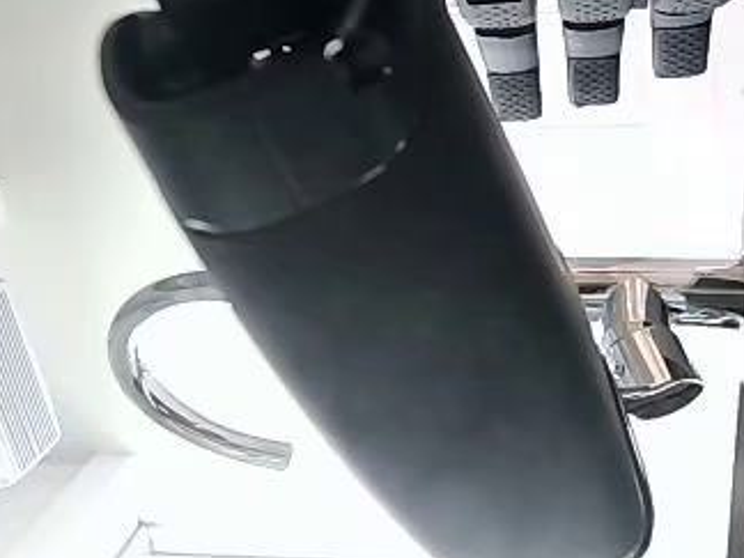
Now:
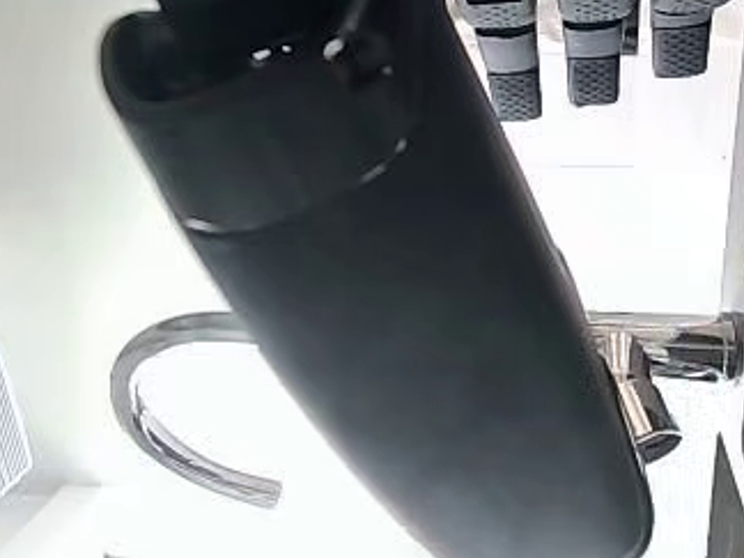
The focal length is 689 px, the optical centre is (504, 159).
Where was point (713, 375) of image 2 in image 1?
[734, 321]
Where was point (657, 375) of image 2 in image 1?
[676, 323]
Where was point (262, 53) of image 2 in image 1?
on the gripper
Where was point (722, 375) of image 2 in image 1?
out of view
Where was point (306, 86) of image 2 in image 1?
on the gripper
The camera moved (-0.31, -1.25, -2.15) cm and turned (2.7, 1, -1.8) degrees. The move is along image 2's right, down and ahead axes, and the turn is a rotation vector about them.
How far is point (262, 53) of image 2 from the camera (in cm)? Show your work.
Same point in image 1: it moves with the camera, so can't triangulate
Depth ~ 5.5 cm
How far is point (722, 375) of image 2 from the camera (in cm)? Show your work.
Same point in image 1: out of view, so can't triangulate
Depth ~ 40.4 cm
